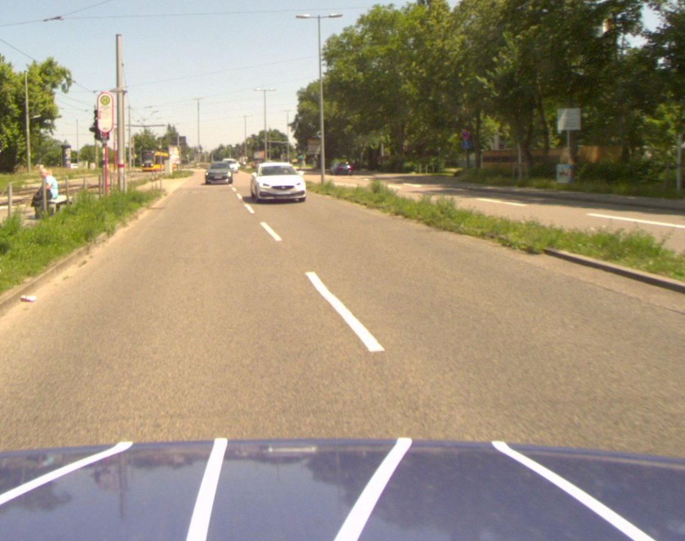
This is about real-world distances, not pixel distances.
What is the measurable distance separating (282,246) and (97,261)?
332cm

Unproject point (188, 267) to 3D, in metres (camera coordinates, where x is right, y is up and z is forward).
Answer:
(-2.46, 0.01, 8.44)

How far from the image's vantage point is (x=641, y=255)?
8505mm

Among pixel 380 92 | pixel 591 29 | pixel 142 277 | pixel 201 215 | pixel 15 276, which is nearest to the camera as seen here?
pixel 15 276

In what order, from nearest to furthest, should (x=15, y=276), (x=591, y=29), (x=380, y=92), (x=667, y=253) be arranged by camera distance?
(x=15, y=276) < (x=667, y=253) < (x=591, y=29) < (x=380, y=92)

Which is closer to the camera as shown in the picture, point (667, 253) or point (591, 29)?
point (667, 253)

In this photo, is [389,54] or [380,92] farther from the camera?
[380,92]

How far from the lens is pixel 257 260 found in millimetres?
8782

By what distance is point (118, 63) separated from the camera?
860 inches

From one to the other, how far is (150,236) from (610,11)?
28550 mm

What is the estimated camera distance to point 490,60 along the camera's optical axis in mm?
35289

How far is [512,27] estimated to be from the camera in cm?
3378

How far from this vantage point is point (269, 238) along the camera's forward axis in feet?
36.2

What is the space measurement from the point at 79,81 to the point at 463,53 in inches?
1639

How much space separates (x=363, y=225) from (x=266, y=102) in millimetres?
43367

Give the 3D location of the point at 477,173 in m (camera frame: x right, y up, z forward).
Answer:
(8.19, 6.32, 36.74)

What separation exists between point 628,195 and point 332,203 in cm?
1138

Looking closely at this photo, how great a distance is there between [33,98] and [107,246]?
49.3 meters

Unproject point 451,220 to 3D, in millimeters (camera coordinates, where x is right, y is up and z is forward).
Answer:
(2159, 1100, 12289)

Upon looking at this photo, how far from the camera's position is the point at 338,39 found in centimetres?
6387

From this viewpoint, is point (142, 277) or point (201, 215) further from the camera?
point (201, 215)

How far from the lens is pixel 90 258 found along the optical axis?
29.4 feet

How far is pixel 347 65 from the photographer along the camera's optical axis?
5823cm
